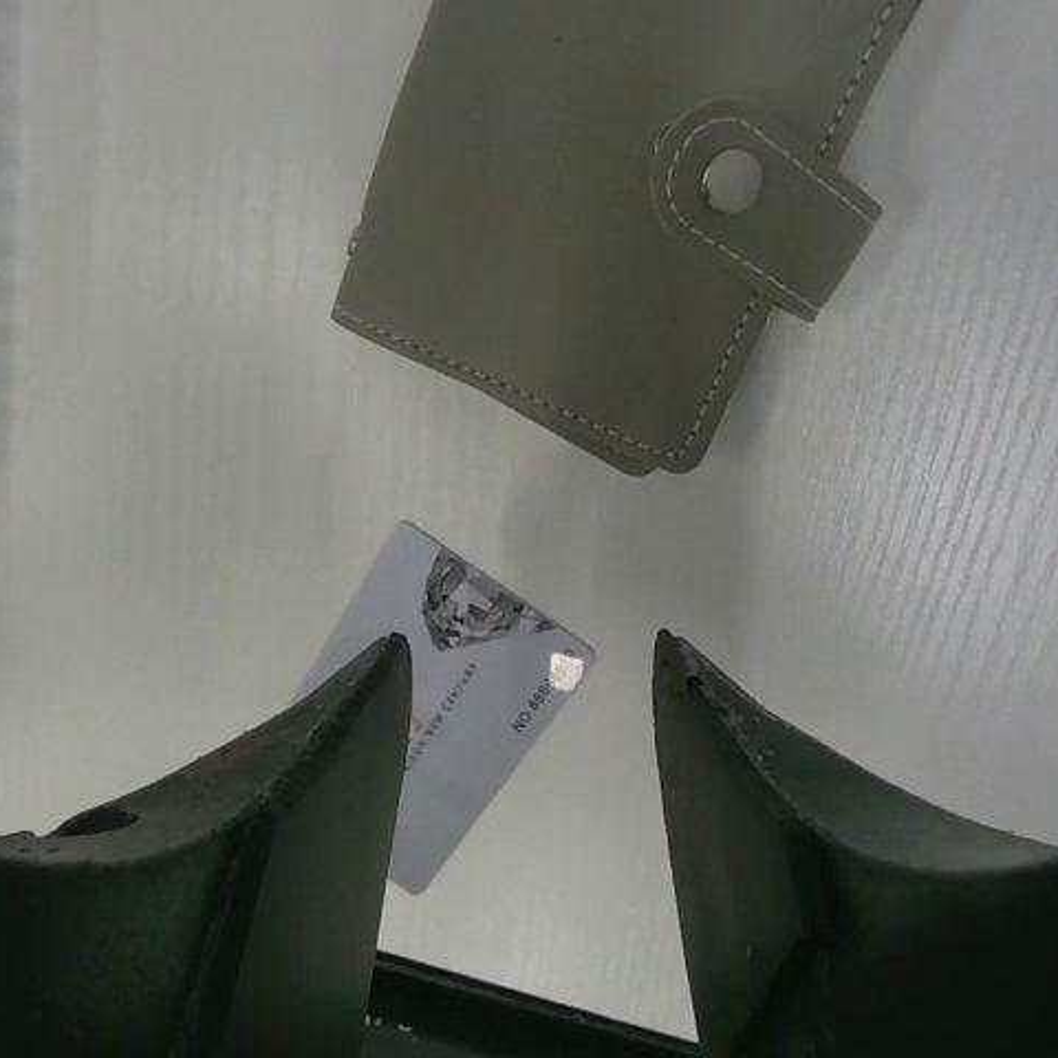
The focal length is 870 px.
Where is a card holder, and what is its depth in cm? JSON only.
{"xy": [598, 243], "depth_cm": 15.1}
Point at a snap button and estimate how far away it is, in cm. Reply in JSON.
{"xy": [735, 181], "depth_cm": 12.8}
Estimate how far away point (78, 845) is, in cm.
6.2
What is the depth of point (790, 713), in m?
0.18
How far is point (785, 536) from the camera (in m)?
0.17
